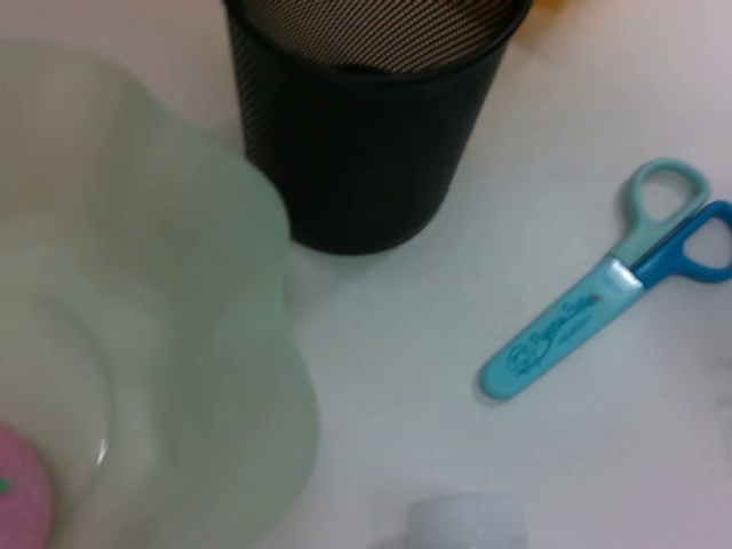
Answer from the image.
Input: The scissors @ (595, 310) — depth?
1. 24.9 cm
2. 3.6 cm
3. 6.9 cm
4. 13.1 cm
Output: 1
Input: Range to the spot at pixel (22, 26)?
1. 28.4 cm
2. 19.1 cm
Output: 1
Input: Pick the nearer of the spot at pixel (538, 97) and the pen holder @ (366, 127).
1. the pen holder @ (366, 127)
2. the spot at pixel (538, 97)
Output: 1
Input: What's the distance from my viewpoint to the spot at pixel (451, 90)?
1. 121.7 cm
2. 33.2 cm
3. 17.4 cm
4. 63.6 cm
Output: 3
